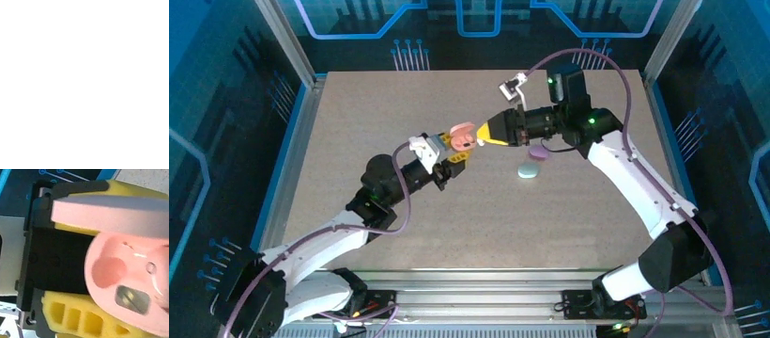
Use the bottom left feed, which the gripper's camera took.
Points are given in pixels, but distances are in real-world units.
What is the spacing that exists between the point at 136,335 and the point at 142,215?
61mm

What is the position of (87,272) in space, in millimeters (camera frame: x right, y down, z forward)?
(1, 9, 150)

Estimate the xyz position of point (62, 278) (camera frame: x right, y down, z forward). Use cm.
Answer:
(-1.4, 1.5, 19.8)

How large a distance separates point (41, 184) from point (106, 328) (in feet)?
0.348

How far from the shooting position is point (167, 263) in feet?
0.378

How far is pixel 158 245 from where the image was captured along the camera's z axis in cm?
12.4

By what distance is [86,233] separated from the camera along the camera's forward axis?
0.186 meters

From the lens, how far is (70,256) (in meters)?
0.200

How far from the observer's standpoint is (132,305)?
131 millimetres

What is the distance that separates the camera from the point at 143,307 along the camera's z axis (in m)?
0.128

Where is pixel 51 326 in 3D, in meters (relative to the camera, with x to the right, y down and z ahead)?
(-0.018, 0.038, 0.167)

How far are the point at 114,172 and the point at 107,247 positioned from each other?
595 millimetres

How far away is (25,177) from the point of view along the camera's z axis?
2.382 feet

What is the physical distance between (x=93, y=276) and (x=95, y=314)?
18mm

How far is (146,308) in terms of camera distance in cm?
12.7

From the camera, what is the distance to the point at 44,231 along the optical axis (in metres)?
0.191

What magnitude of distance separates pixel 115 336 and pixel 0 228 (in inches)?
3.95

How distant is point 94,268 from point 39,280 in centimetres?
5.6
